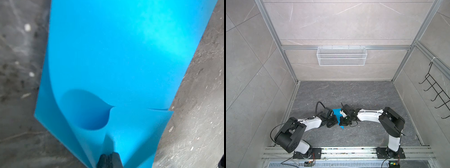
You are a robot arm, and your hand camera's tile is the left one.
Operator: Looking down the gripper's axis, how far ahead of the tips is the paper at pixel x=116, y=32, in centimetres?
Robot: 0.8 centimetres
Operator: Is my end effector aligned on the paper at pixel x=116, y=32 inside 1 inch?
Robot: No
